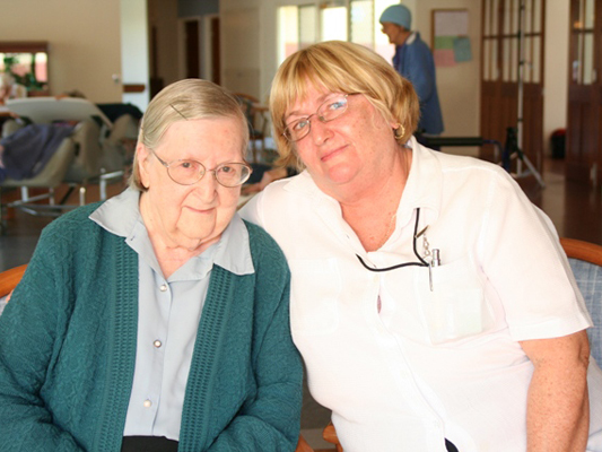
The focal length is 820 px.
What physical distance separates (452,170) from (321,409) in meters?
1.88

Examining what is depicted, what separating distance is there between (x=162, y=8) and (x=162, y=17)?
23 centimetres

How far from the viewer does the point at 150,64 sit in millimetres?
21127

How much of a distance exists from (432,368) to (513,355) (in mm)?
160

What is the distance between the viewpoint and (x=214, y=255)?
1.57 m

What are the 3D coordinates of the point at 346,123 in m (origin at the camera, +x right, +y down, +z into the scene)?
(0.09, -0.20, 1.62)

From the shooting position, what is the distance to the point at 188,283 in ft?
5.14

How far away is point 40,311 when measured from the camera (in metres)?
1.45

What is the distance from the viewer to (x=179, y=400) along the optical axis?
152cm

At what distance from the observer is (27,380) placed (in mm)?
1462

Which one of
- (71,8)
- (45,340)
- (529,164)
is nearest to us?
(45,340)

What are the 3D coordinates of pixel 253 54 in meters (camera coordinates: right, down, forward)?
(-0.98, -3.52, 16.81)

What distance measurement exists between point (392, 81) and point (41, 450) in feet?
3.16

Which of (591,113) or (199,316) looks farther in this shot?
(591,113)

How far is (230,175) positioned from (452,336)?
519mm

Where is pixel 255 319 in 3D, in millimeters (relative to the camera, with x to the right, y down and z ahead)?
(-88, 181, 1586)

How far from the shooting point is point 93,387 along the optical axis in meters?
1.48

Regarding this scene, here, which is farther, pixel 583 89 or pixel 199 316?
pixel 583 89

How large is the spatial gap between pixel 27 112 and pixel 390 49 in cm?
782

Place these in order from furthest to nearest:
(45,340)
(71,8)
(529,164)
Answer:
(71,8), (529,164), (45,340)

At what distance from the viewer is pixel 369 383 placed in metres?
1.59

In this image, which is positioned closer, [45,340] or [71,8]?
[45,340]

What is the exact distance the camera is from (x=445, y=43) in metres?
11.9
